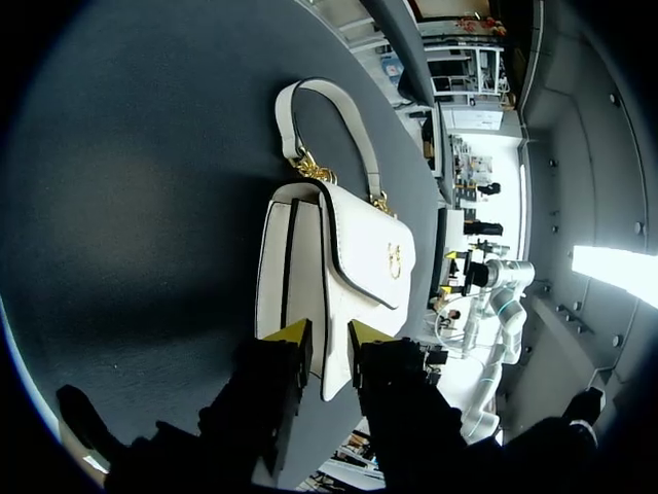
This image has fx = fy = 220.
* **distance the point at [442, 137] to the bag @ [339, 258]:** 179.3 cm.
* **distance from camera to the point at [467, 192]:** 414.9 cm.
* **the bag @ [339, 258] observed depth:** 11.1 cm.
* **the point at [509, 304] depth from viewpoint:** 53.5 cm.
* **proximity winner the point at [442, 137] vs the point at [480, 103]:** The point at [442, 137].
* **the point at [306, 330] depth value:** 9.6 cm.
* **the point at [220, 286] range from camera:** 12.0 cm.
